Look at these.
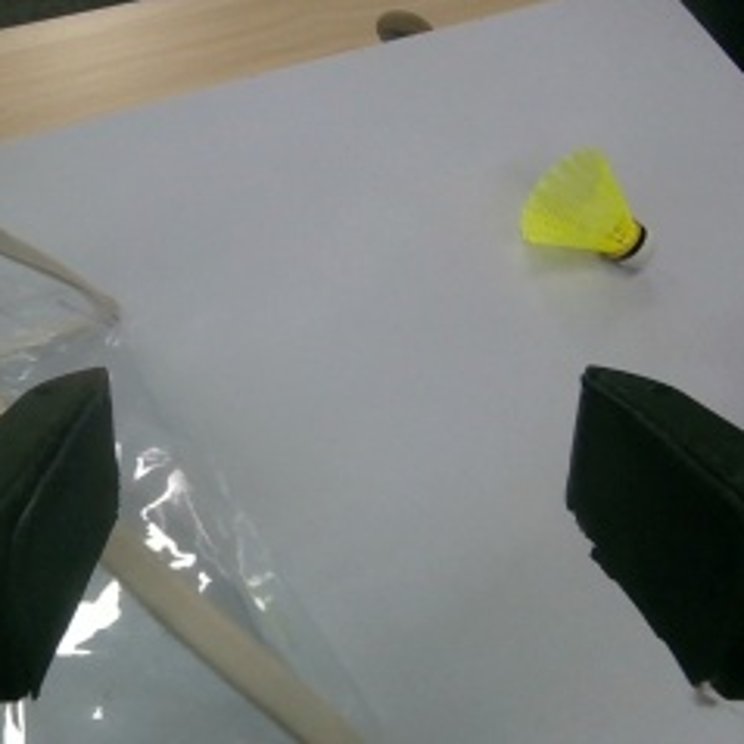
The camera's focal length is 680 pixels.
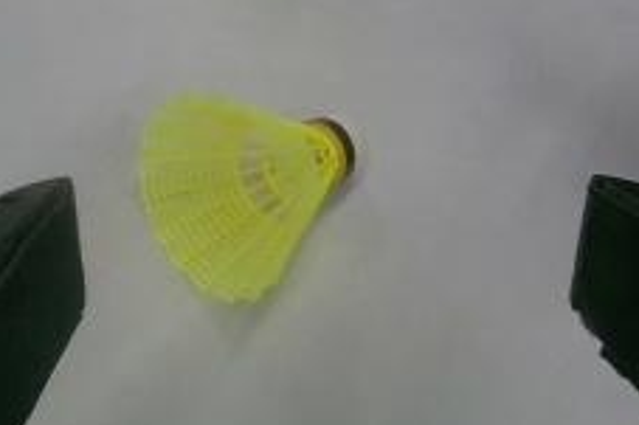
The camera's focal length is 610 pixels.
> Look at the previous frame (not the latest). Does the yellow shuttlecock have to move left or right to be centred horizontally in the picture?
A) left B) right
A
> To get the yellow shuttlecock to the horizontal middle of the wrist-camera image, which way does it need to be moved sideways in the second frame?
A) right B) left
A
